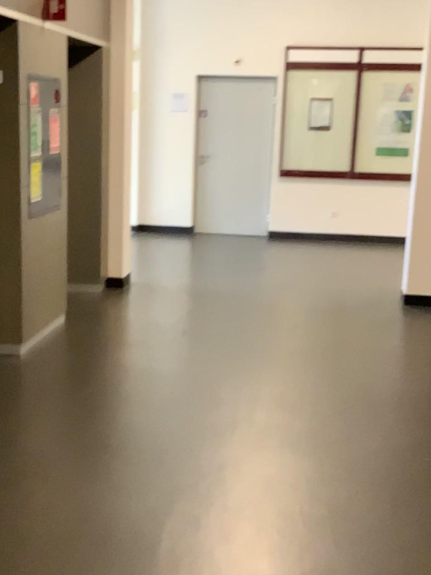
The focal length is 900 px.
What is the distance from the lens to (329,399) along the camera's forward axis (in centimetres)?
493

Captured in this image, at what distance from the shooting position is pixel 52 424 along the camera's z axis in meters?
4.48

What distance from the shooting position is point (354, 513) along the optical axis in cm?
365

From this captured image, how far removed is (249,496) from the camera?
377 cm

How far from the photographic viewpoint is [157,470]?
13.1 feet
